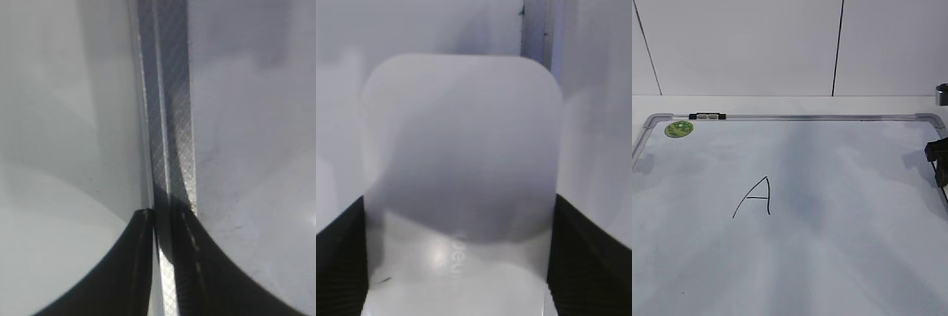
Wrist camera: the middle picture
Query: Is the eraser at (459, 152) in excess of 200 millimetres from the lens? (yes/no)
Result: No
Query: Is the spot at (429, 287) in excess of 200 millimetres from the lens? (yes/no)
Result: No
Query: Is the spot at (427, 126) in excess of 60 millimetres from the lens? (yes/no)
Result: Yes
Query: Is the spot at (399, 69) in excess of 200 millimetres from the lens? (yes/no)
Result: No
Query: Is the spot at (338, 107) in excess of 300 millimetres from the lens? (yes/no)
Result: No
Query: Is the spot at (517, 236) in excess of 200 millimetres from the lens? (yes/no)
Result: No
